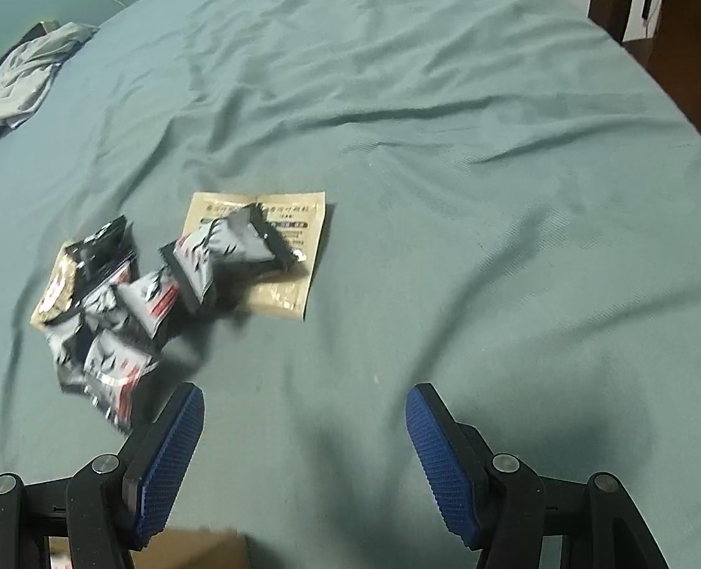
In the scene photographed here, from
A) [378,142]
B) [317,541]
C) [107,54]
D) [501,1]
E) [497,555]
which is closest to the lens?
[497,555]

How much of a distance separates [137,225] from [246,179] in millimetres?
91

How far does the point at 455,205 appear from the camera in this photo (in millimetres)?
207

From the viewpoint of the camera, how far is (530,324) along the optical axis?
17.5cm

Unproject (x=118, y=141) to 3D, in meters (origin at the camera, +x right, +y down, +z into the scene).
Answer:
(-0.221, -0.143, 0.299)

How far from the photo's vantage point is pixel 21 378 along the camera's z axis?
0.213 metres

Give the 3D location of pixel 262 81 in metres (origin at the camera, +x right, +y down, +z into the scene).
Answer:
(-0.070, -0.173, 0.282)

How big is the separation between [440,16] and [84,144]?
1.281 ft

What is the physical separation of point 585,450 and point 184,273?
22.7 centimetres

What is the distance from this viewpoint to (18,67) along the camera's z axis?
42.7 centimetres

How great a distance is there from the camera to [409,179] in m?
0.220

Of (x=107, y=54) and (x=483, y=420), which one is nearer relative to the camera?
(x=483, y=420)

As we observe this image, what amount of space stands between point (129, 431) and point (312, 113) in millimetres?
249

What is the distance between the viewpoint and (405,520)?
15.1 cm

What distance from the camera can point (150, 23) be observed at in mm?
435

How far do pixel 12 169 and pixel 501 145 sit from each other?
0.589m

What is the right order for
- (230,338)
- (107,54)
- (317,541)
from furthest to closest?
(107,54) > (230,338) > (317,541)

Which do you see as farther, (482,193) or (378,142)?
(378,142)

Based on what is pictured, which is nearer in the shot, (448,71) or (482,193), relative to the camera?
(482,193)

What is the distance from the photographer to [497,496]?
0.069m

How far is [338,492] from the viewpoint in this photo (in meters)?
0.162

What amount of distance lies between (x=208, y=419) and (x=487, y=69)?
12.28 inches

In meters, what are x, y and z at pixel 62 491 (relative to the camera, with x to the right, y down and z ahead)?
(-0.063, 0.047, 0.057)
